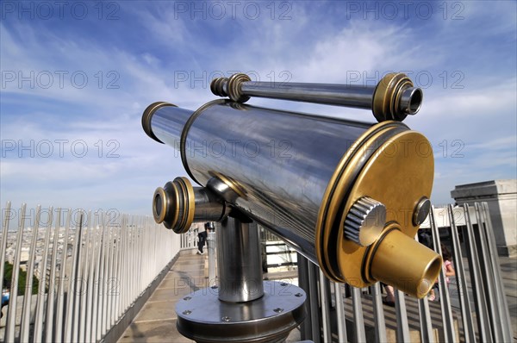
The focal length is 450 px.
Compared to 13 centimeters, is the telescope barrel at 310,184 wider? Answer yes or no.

yes

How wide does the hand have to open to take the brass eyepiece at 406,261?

6.7 centimeters

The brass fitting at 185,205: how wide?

10.8 centimeters

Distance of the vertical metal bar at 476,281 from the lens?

209.3 centimeters

